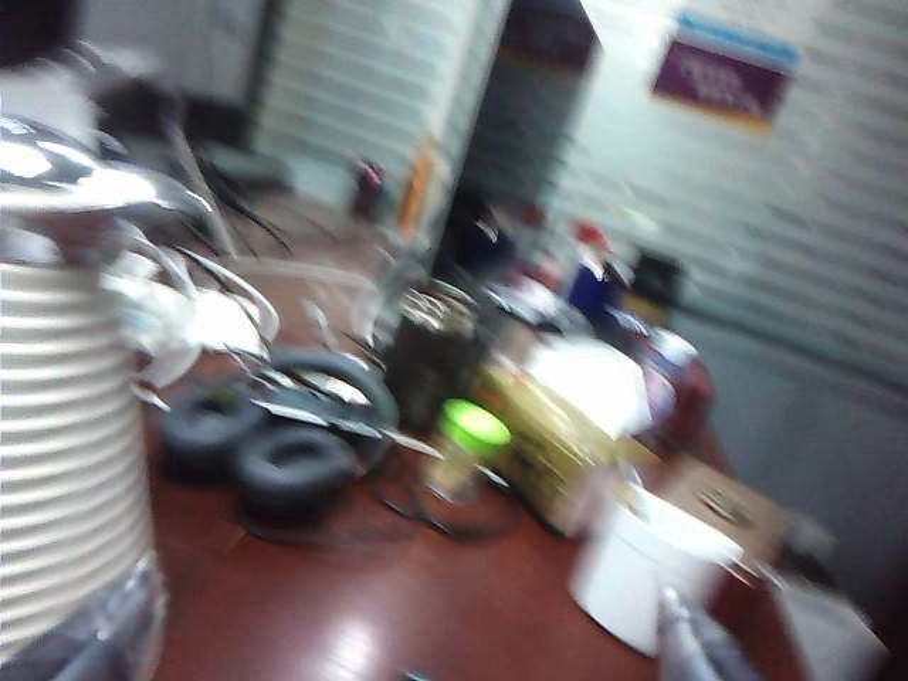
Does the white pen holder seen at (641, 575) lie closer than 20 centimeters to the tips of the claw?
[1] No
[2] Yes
[1]
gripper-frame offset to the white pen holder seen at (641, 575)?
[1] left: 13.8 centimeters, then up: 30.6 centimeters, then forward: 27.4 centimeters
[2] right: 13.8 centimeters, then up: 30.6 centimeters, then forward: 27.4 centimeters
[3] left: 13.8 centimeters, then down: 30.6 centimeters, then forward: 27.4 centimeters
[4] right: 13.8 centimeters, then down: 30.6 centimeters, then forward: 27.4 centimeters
[4]
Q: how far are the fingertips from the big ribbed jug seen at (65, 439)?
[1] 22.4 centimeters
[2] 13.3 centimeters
[1]
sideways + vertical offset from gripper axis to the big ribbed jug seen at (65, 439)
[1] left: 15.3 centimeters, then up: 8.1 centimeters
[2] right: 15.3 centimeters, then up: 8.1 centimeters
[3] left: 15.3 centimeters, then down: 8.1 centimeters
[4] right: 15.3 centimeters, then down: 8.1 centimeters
[3]
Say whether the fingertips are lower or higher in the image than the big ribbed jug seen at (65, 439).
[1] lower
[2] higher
[1]
